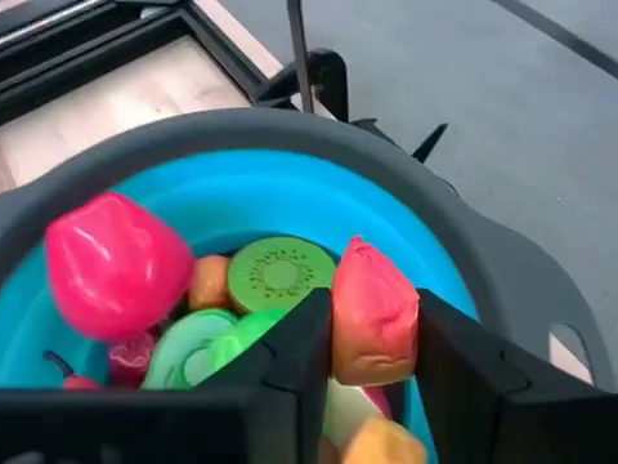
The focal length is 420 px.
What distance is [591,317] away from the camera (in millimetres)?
126

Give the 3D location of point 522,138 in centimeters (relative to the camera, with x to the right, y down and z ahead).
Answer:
(71.4, -31.3, 136.3)

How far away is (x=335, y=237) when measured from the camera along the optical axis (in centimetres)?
19.4

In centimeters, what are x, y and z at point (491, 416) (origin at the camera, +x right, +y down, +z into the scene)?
(2.7, 2.7, 6.0)

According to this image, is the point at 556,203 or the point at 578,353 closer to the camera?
the point at 578,353

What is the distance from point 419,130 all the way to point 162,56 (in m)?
1.159

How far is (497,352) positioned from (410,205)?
0.096m

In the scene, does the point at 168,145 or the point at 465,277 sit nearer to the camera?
the point at 465,277

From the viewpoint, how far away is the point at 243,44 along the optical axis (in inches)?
15.01

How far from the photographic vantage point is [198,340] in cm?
17.9

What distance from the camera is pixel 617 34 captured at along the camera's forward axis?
1.546 metres

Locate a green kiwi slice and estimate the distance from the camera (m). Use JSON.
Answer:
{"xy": [280, 270], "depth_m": 0.192}

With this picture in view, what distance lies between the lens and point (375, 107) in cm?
148.3

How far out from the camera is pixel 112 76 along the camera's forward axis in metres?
0.390

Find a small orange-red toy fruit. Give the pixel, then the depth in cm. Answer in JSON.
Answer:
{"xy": [372, 316], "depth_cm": 9.1}

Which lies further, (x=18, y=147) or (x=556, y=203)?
(x=556, y=203)

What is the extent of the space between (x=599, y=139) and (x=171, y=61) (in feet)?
4.731

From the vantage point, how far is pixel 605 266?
113.4 centimetres

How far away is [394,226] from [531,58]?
170.5cm

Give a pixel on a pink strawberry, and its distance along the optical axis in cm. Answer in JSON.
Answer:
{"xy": [112, 263], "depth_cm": 16.3}
